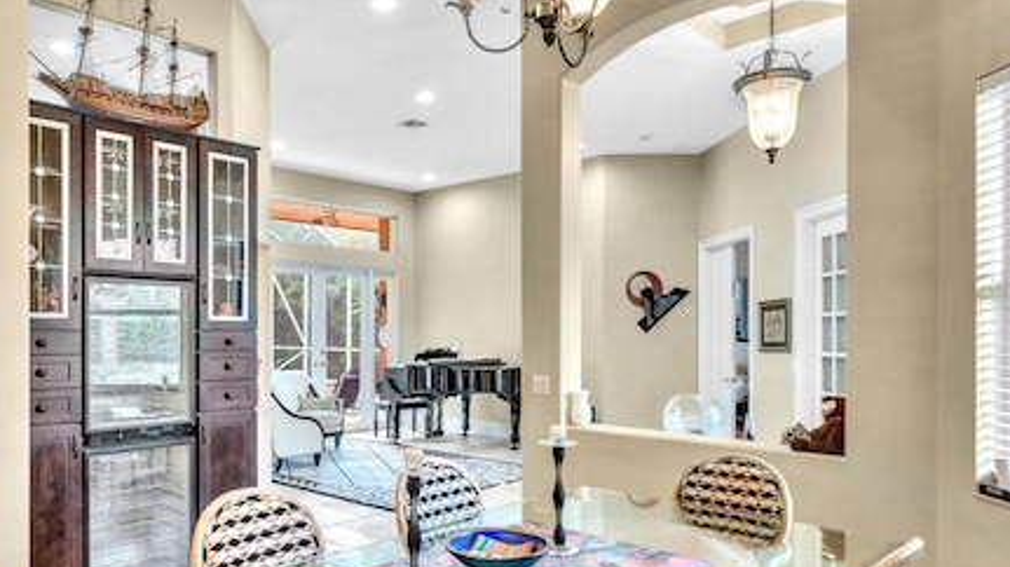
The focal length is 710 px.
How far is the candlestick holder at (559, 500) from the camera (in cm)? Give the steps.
Edge pixels: (560, 434), (554, 548)
Actual size ≈ 36.1 cm
Size in pixels = √((560 - 554)² + (548 - 434)²) = 114 px
Depth = focal length · actual size / size in pixels = 710 · 36.1 / 114 = 224.8 cm
